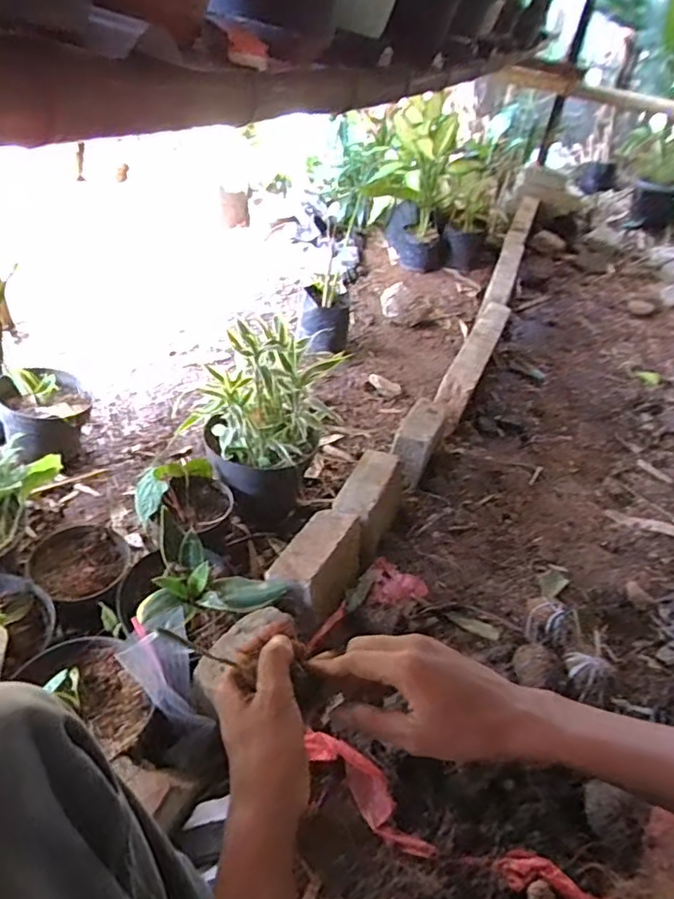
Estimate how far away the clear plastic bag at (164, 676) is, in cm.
70.5
